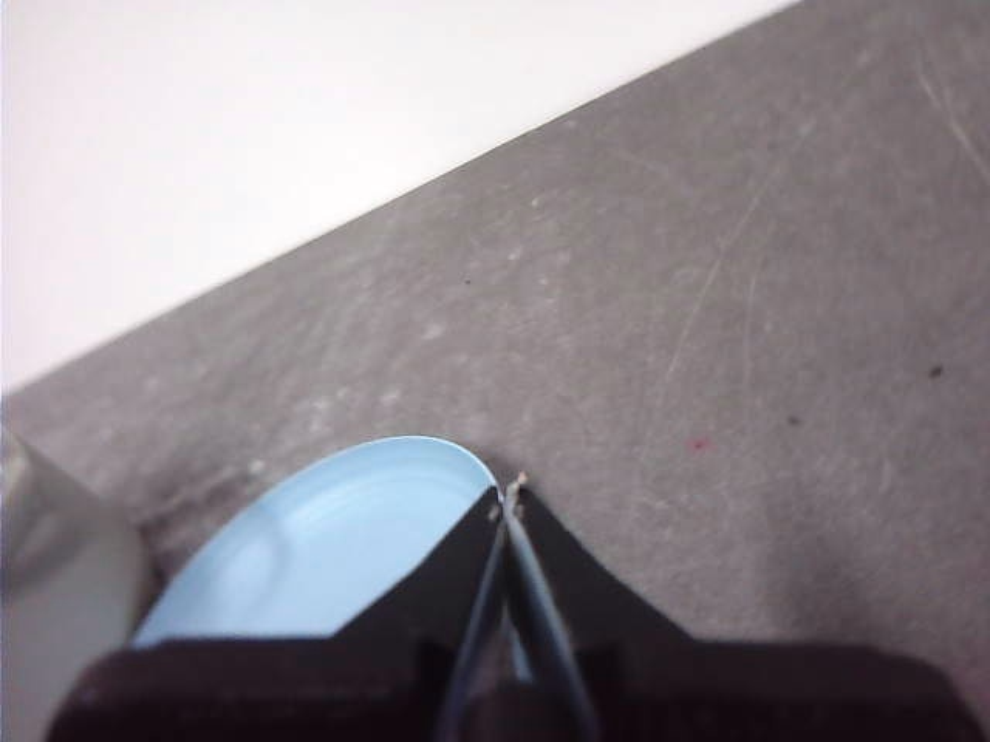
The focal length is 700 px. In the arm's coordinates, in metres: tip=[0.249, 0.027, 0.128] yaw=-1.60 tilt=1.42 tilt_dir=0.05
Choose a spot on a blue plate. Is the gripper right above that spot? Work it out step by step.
Blue plate: pixel (325, 541)
Going straight down, the gripper lands: below the image
Gap right in the image ~ -0.156 m
Gap up in the image ~ 0.158 m
Image right, in the arm's axes = (cos(yaw), sin(yaw)) = (cos(-1.60), sin(-1.60)) = (-0.029, -1.000)
Image up, in the arm's axes = (-sin(yaw), cos(yaw)) = (1.000, -0.029)
Move = gap right * image right + gap up * image up = -0.156 * (-0.029, -1.000) + 0.158 * (1.000, -0.029) = (0.163, 0.151) m
Target = tip + move = (0.249, 0.027) + (0.163, 0.151) = (0.412, 0.178) m
Length of the move = sqrt(0.163**2 + 0.151**2) = 0.222 m
Lined up (within 0.02 m)? 0.222 >= 0.02, so no
